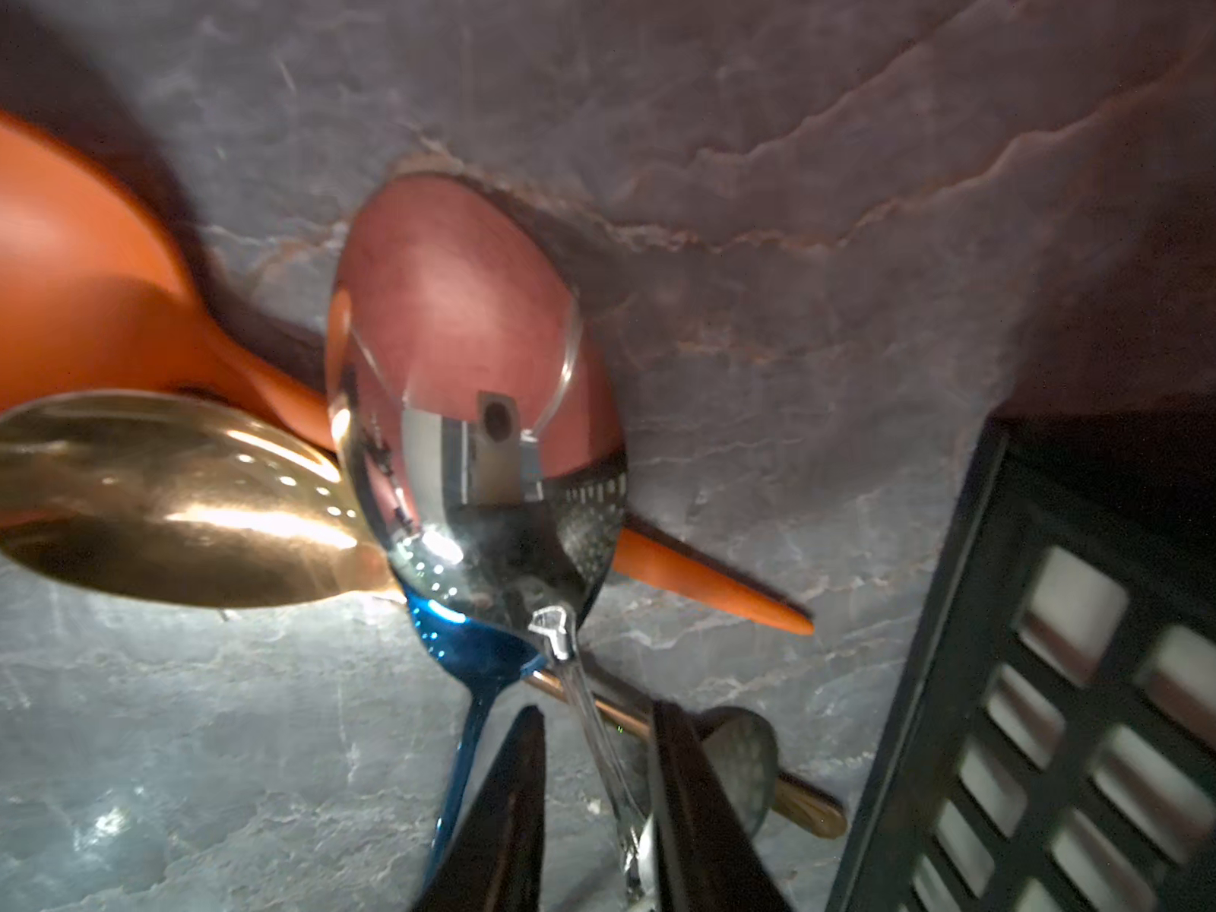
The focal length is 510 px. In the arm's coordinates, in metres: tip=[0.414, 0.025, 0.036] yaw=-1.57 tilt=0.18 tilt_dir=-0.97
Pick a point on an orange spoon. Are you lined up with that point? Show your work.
Orange spoon: at (17, 261)
Where the gripper would land: (584, 642)
Gap right in the image ≈ -0.082 m
Gap up in the image ≈ 0.078 m
Image right, in the arm's axes = (cos(yaw), sin(yaw)) = (cos(-1.57), sin(-1.57)) = (0.001, -1.000)
Image up, in the arm's axes = (-sin(yaw), cos(yaw)) = (1.000, 0.001)
Move = gap right × image right + gap up × image up = -0.082 × (0.001, -1.000) + 0.078 × (1.000, 0.001) = (0.078, 0.082) m
Target = tip + move = (0.414, 0.025) + (0.078, 0.082) = (0.492, 0.107) m
Length of the move = √(0.078² + 0.082²) = 0.113 m
Lined up (within 0.02 m)? 0.113 ≥ 0.02, so no
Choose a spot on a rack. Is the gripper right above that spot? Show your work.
Rack: at (1099, 671)
Where the gripper would land: (584, 642)
Gap right in the image ≈ 0.088 m
Gap up in the image ≈ 0.015 m (as if seen from straight overhead; perspective puts the point's pixel below the landing spot)
Image right, in the arm's axes = (cos(yaw), sin(yaw)) = (cos(-1.57), sin(-1.57)) = (0.001, -1.000)
Image up, in the arm's axes = (-sin(yaw), cos(yaw)) = (1.000, 0.001)
Move = gap right × image right + gap up × image up = 0.088 × (0.001, -1.000) + 0.015 × (1.000, 0.001) = (0.015, -0.088) m
Target = tip + move = (0.414, 0.025) + (0.015, -0.088) = (0.429, -0.063) m
Length of the move = √(0.015² + (-0.088)²) = 0.089 m
Lined up (within 0.02 m)? 0.089 ≥ 0.02, so no
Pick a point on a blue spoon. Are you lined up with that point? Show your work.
Blue spoon: at (467, 639)
Where the gripper would land: (584, 642)
Gap right in the image ≈ -0.023 m
Gap up in the image ≈ 0.016 m
Image right, in the arm's axes = (cos(yaw), sin(yaw)) = (cos(-1.57), sin(-1.57)) = (0.001, -1.000)
Image up, in the arm's axes = (-sin(yaw), cos(yaw)) = (1.000, 0.001)
Move = gap right × image right + gap up × image up = -0.023 × (0.001, -1.000) + 0.016 × (1.000, 0.001) = (0.016, 0.023) m
Target = tip + move = (0.414, 0.025) + (0.016, 0.023) = (0.430, 0.048) m
Length of the move = √(0.016² + 0.023²) = 0.028 m
Lined up (within 0.02 m)? 0.028 ≥ 0.02, so no
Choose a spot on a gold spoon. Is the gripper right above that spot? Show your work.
Gold spoon: at (152, 497)
Where the gripper would land: (584, 642)
Gap right in the image ≈ -0.070 m
Gap up in the image ≈ 0.045 m
Image right, in the arm's axes = (cos(yaw), sin(yaw)) = (cos(-1.57), sin(-1.57)) = (0.001, -1.000)
Image up, in the arm's axes = (-sin(yaw), cos(yaw)) = (1.000, 0.001)
Move = gap right × image right + gap up × image up = -0.070 × (0.001, -1.000) + 0.045 × (1.000, 0.001) = (0.045, 0.070) m
Target = tip + move = (0.414, 0.025) + (0.045, 0.070) = (0.459, 0.095) m
Length of the move = √(0.045² + 0.070²) = 0.083 m
Lined up (within 0.02 m)? 0.083 ≥ 0.02, so no
